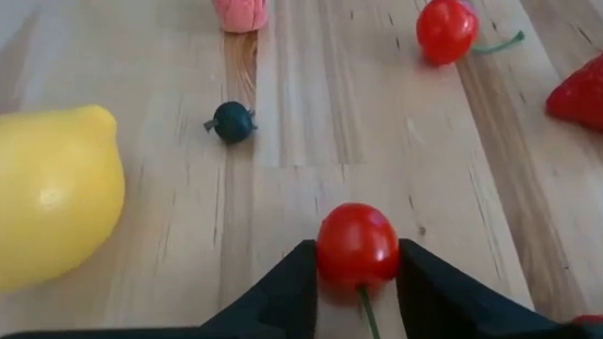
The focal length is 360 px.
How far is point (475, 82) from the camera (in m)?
0.152
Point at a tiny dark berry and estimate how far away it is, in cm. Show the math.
Pixel: (231, 120)
Edges: (216, 109), (247, 136)
Size in the image = sqrt((247 - 216)^2 + (136 - 109)^2) = 41 px
Actual size ≈ 1.5 cm
Distance = focal length * actual size / size in the image = 360 * 1.5 / 41 = 13.2 cm
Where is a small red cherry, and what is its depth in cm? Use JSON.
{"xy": [357, 243], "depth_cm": 9.8}
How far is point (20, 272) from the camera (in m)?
0.089
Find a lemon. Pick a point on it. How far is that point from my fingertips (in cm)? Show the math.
Where the fingertips would meet: pixel (362, 255), depth ≈ 10.9 cm
Lemon: pixel (37, 199), depth ≈ 8.7 cm
Ahead = object depth - fingertip depth = 8.7 - 10.9 = -2.2 cm
Right of the fingertips ≈ -8.3 cm
Down from the fingertips ≈ -1.7 cm
Straight-line distance = sqrt(ahead^2 + right^2 + down^2) = sqrt((-2.2)^2 + (-8.3)^2 + (-1.7)^2) = 8.8 cm
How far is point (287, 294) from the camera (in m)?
0.071
